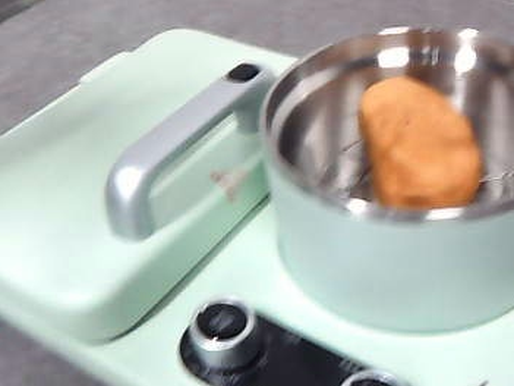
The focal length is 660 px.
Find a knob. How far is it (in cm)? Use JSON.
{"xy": [223, 329], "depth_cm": 32.6}
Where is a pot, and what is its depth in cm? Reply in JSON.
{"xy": [388, 267], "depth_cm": 30.3}
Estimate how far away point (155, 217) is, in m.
0.36
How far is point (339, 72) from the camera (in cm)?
36.8
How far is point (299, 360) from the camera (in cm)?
33.3
